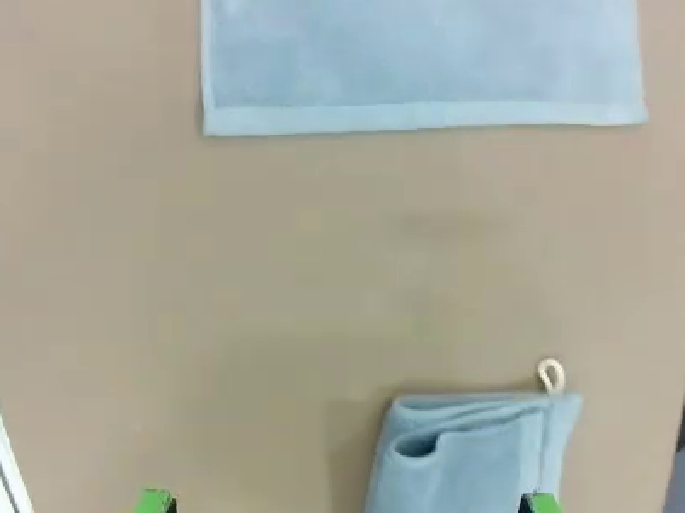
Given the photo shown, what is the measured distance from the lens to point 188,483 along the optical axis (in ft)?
1.368

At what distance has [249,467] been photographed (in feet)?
1.406

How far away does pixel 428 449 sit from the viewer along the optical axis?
442 millimetres

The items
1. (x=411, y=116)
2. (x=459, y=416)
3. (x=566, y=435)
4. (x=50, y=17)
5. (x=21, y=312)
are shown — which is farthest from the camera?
(x=566, y=435)

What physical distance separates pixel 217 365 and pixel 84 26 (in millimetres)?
238

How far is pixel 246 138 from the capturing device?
0.383 m

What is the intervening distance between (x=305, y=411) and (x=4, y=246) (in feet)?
0.778

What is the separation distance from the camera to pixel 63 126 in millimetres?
348

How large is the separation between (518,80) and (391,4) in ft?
0.356

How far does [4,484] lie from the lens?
512 millimetres

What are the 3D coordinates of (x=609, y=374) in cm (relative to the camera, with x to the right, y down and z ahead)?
(23.7, 10.0, 50.7)

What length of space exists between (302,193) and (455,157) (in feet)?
0.363

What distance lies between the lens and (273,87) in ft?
1.245

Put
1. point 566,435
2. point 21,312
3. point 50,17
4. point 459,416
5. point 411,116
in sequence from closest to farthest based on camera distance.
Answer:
point 50,17
point 21,312
point 411,116
point 459,416
point 566,435

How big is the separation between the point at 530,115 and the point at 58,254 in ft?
1.109

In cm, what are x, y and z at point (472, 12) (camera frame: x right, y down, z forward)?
(8.9, -17.2, 40.4)

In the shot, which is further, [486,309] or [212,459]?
[486,309]

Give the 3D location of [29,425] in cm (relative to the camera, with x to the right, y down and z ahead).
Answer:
(-21.6, 11.1, 37.5)

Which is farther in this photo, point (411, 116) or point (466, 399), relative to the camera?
point (466, 399)

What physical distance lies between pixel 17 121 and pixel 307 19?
0.191 meters

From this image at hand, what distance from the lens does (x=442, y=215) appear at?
42.9 centimetres

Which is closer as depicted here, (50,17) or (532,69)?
(50,17)

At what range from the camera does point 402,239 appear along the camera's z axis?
425mm
